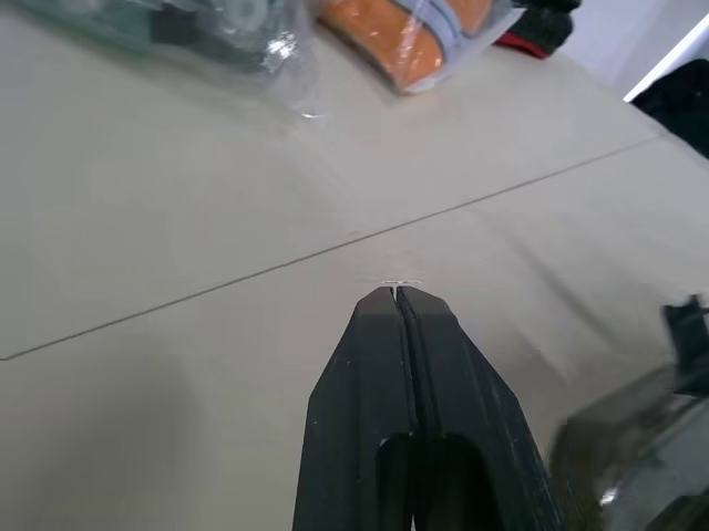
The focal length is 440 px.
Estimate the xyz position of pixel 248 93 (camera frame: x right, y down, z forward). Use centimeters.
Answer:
(-6.6, -10.8, 26.4)

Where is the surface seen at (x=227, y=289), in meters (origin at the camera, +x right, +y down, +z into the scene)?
(-0.050, 0.008, 0.169)

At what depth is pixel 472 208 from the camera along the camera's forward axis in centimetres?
27.5

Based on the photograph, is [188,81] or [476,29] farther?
[476,29]

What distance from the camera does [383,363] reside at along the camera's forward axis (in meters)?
0.066

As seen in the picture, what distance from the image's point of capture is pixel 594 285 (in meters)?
0.265

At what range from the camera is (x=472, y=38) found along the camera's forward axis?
15.72 inches

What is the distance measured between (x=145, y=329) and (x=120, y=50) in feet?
0.613

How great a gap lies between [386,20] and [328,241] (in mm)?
227

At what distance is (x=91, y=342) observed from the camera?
0.135 m

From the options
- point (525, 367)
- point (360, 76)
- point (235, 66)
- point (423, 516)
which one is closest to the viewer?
point (423, 516)

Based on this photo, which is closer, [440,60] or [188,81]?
[188,81]

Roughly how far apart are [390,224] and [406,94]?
0.561ft

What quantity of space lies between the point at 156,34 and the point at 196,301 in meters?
0.157

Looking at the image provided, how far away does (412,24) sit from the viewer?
337 mm

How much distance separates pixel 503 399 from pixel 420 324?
18mm

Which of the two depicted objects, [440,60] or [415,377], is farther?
[440,60]

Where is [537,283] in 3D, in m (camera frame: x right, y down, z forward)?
(0.103, 0.008, 0.245)

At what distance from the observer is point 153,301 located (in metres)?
0.153

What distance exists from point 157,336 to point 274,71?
0.199m

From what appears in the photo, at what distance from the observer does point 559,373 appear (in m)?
0.203

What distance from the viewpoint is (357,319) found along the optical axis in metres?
0.077

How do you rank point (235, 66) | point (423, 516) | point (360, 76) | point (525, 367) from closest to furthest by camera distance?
point (423, 516)
point (525, 367)
point (235, 66)
point (360, 76)
